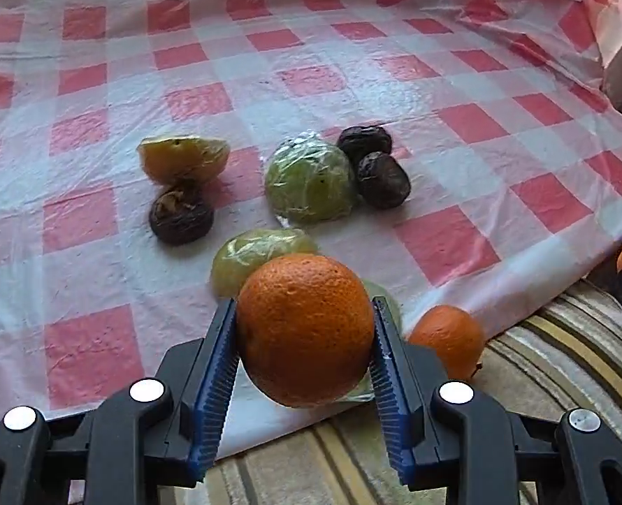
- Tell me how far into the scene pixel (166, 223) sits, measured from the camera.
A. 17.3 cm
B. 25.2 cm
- B. 25.2 cm
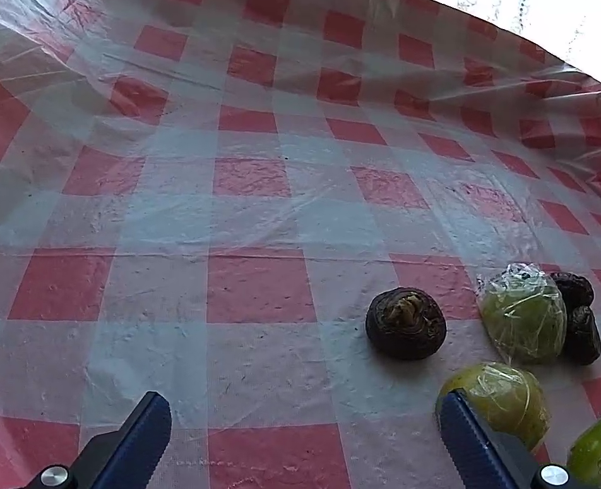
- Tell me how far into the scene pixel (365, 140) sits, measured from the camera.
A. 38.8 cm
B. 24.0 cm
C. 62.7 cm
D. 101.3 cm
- A. 38.8 cm
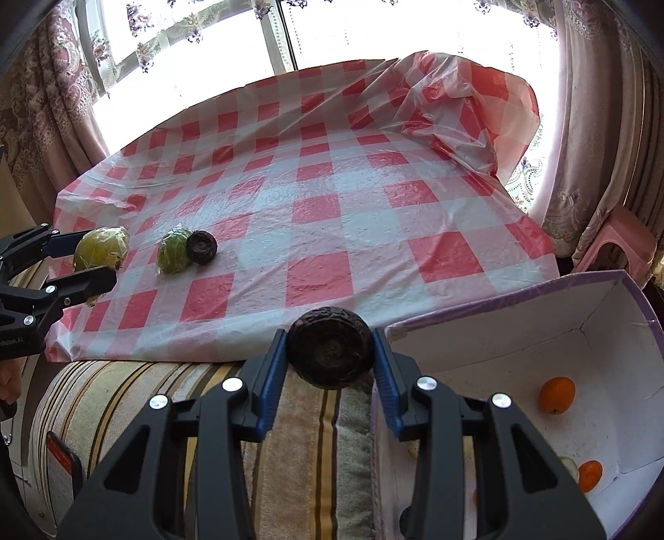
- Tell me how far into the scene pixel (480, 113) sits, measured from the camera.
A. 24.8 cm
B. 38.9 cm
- A. 24.8 cm
